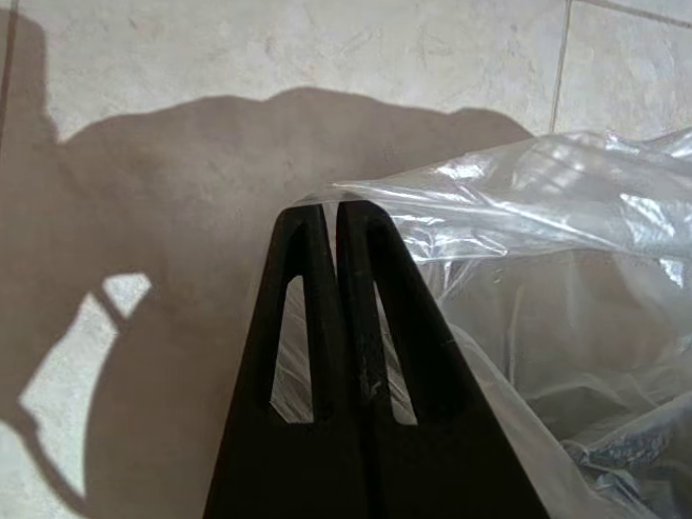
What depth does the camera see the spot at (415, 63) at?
39.2cm
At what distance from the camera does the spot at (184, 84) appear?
34.6cm
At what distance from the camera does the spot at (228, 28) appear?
35.0cm
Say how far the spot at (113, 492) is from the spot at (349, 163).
21.9cm
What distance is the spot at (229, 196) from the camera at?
36.2cm
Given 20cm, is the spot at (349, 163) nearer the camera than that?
no
